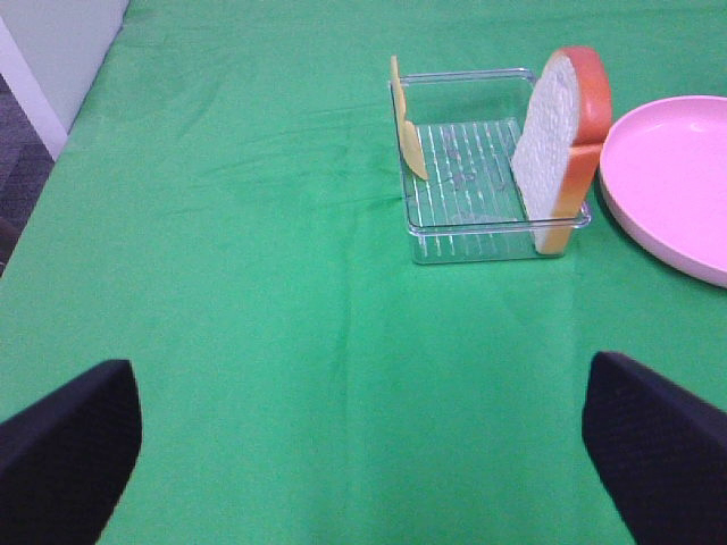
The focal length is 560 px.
[request] Which one's nearer, the surface at 295,401 or the surface at 113,218? Answer in JSON.
[reply] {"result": "surface at 295,401"}
[request] In the actual world, the surface at 156,17 is how far from the surface at 113,218? Report lengths in m. Answer in JSON.
[reply] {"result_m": 0.337}
[request] Estimate how far the surface at 295,401 lies from the surface at 84,429 in the physical scene. Report lengths in m. Answer in JSON.
[reply] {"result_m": 0.288}
